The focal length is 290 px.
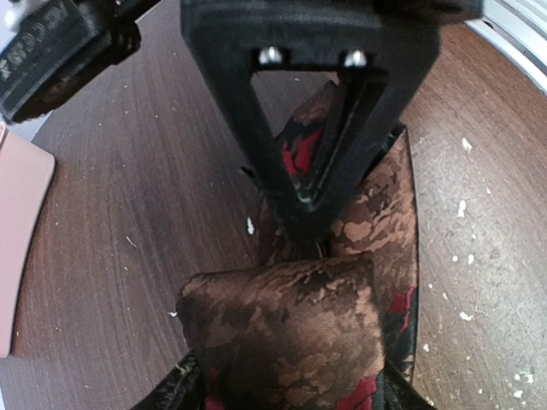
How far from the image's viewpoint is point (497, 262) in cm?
9.9

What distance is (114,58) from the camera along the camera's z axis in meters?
0.07

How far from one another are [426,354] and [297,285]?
7.3 centimetres

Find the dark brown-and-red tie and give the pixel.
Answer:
(291,333)

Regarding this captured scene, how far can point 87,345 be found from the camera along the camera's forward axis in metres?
0.17

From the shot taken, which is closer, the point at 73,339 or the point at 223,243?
the point at 223,243

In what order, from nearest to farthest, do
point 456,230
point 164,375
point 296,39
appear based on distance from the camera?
point 296,39
point 456,230
point 164,375

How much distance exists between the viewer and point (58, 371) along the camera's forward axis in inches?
7.26

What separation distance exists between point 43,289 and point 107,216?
138 mm

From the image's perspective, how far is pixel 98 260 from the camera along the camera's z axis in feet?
0.63

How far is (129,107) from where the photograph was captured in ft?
0.77

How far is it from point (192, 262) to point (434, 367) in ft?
0.44

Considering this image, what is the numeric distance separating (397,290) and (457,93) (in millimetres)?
107

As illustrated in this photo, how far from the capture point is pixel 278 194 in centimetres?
8.5

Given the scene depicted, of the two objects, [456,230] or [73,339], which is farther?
[73,339]

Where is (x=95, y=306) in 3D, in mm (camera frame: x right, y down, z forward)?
(-143, 71, 181)

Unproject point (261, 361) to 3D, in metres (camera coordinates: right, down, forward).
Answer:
(-0.006, 0.040, 0.070)

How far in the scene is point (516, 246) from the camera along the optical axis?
97mm
